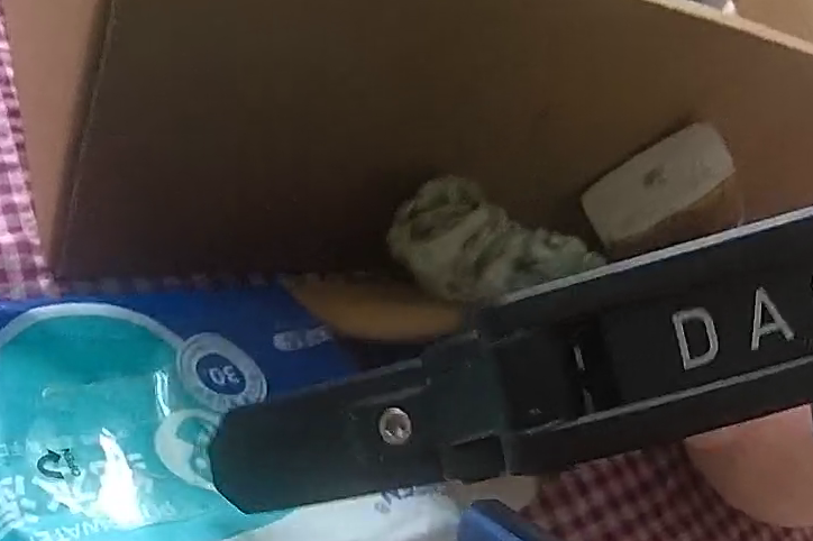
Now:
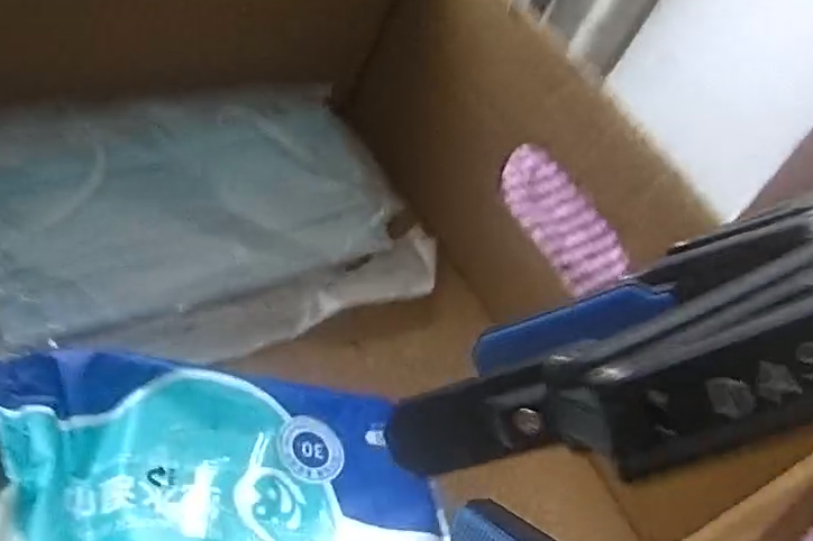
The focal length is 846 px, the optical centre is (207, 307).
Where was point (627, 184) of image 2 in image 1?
out of view
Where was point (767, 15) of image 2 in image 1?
out of view
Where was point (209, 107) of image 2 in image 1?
out of view
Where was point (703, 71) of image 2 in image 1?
out of view
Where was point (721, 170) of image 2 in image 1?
out of view
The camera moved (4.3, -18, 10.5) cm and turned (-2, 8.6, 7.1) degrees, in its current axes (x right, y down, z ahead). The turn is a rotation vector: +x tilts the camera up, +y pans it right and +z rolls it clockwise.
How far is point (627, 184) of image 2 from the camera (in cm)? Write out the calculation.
Match in image 1: out of view, so can't triangulate
Depth ≈ 28.8 cm
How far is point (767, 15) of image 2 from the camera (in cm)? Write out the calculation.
Match in image 1: out of view, so can't triangulate
Depth ≈ 78.1 cm
